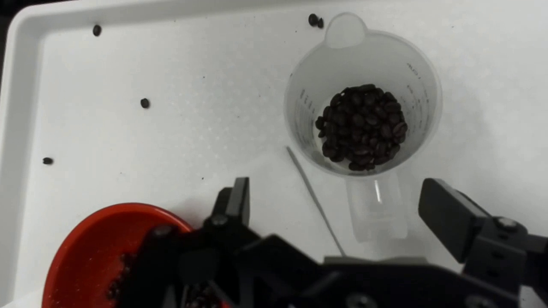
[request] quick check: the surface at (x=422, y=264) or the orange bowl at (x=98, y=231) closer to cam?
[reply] The surface at (x=422, y=264)
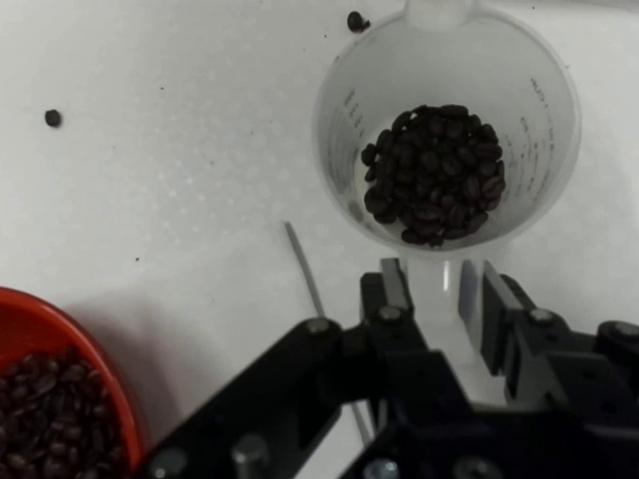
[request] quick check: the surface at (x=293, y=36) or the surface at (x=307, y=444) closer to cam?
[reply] The surface at (x=307, y=444)
